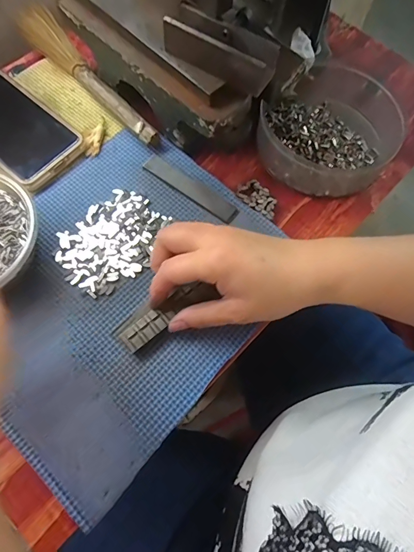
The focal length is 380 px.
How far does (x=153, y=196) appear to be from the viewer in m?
0.360

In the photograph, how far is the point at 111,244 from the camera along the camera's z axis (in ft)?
1.101

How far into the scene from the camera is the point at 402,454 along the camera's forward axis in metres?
0.191

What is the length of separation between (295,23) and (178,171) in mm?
191

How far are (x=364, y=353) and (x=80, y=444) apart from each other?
32.5cm

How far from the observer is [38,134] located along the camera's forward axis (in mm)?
359

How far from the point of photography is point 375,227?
1.297 meters

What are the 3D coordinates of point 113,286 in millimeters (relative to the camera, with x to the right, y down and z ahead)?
(-80, 9, 325)

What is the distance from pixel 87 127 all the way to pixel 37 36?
130 millimetres

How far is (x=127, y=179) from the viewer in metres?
0.366

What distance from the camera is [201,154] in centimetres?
39.8

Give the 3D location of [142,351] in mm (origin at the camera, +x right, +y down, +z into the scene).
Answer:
(-52, 60, 304)

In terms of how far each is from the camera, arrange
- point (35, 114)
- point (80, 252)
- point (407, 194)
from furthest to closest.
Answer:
point (407, 194)
point (35, 114)
point (80, 252)

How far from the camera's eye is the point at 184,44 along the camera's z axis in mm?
304

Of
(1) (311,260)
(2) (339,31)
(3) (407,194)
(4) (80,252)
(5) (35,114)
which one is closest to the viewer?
(1) (311,260)

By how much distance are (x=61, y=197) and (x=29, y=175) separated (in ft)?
0.111

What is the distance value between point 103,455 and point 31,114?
0.316 metres

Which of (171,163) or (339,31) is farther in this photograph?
(339,31)

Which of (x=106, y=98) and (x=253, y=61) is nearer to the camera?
(x=253, y=61)

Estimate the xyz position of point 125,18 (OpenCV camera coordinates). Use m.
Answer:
(-0.072, -0.229, 0.338)

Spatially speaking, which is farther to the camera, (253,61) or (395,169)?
(395,169)

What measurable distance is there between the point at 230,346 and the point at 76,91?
1.030 ft

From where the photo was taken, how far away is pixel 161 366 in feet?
0.993
